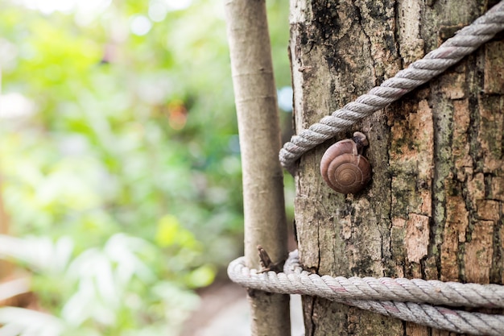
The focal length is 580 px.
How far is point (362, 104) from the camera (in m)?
0.273
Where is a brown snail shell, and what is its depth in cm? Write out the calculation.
Location: (346, 165)
Opposite edges: (341, 192), (355, 132)
Size in pixels = sqrt((355 - 341)^2 + (192 - 132)^2) = 62 px
Physical size ≈ 3.0 cm
Distance = focal length * physical size / size in pixels = 580 * 3.0 / 62 = 28.1 cm
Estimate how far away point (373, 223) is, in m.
0.289
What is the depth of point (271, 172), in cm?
34.7
